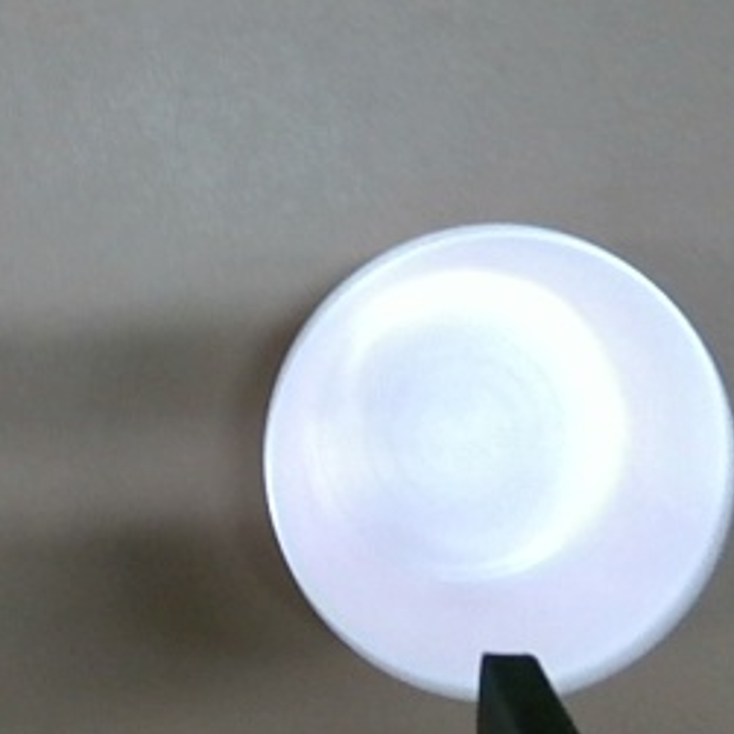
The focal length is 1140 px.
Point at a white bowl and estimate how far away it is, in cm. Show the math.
Pixel: (498, 445)
Edge pixels: (266, 478), (732, 439)
Apparent size = sqrt((732 - 266)**2 + (478 - 439)**2) = 468 px
True size ~ 12.8 cm
Distance from the camera = focal length * true size / apparent size = 1140 * 12.8 / 468 = 31.2 cm
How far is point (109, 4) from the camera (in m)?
0.33
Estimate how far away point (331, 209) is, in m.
0.33
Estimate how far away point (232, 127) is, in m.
0.33
